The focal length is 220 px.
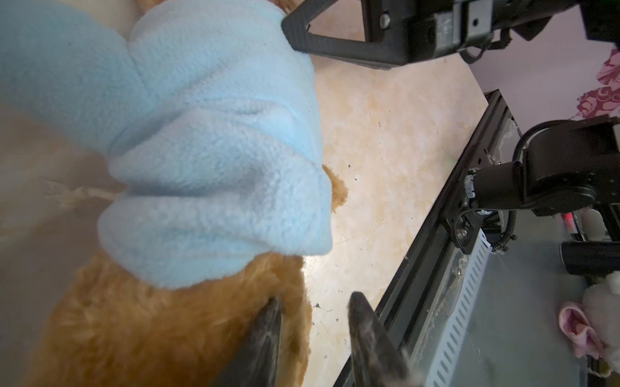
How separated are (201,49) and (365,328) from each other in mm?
121

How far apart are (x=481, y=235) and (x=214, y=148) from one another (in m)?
0.418

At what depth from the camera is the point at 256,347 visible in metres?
0.065

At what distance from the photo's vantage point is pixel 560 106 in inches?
18.21

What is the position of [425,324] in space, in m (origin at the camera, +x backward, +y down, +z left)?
(-0.249, 0.152, -0.129)

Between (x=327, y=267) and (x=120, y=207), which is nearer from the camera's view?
(x=120, y=207)

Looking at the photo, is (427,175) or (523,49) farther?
(523,49)

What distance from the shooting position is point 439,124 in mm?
355

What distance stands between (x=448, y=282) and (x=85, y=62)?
36.5cm

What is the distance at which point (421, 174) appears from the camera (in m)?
0.306

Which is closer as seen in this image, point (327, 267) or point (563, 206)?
point (327, 267)

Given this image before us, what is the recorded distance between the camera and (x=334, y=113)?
0.248 m

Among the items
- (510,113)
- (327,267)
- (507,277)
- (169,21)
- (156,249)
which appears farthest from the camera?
(510,113)

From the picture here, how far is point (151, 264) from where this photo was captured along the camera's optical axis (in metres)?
0.068

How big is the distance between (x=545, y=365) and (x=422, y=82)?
19.01 inches

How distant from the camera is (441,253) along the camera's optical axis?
0.292 meters

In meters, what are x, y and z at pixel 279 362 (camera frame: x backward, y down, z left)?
(-0.083, 0.064, 0.013)

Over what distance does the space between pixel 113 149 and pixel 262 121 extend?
0.059 meters

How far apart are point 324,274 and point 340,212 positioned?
0.196 ft

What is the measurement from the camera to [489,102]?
0.488 metres

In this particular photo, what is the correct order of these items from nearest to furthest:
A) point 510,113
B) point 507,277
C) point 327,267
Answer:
point 327,267 → point 507,277 → point 510,113

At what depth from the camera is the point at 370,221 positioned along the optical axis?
244 mm

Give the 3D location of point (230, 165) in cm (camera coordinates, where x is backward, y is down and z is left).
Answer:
(-7.6, -0.6, 2.9)
